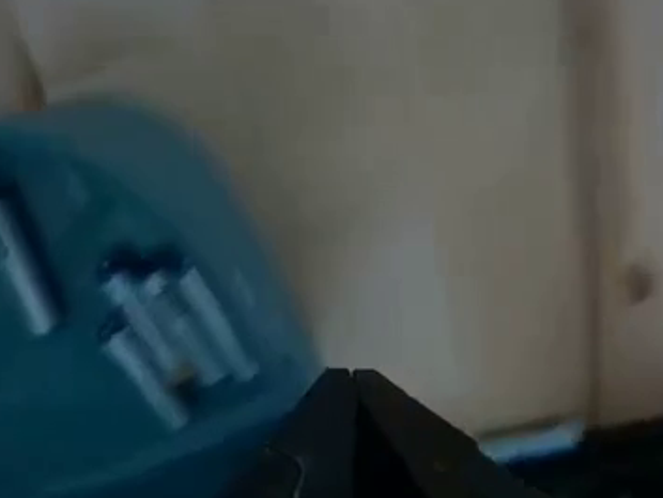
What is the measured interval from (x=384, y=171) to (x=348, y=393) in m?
0.090

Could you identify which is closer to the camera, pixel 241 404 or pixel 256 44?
pixel 256 44

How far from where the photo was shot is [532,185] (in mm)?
174

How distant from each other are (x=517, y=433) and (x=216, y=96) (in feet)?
0.501

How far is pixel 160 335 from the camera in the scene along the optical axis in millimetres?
177

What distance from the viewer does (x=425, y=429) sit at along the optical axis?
78 millimetres

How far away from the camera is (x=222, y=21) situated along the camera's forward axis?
0.490ft

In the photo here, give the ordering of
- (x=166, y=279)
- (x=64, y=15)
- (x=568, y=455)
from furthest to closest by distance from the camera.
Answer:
(x=568, y=455) > (x=166, y=279) > (x=64, y=15)

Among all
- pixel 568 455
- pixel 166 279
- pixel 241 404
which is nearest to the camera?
pixel 166 279

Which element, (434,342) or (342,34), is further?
(434,342)

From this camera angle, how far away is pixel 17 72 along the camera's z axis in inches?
5.94

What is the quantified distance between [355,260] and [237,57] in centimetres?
6.6

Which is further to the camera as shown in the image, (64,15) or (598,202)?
(598,202)

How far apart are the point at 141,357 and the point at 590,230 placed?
13.6cm

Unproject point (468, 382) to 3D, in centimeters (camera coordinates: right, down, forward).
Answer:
(4.5, 4.5, 20.5)

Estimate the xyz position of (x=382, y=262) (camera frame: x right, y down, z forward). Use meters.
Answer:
(0.015, 0.004, 0.182)

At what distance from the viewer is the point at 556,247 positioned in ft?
0.603

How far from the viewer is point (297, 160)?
0.546 ft

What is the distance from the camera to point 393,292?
0.614ft

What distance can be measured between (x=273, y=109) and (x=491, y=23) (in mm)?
57

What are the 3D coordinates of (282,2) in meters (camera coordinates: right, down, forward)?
(-0.012, -0.058, 0.148)

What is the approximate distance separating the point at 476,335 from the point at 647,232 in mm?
57

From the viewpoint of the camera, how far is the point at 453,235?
18.0cm
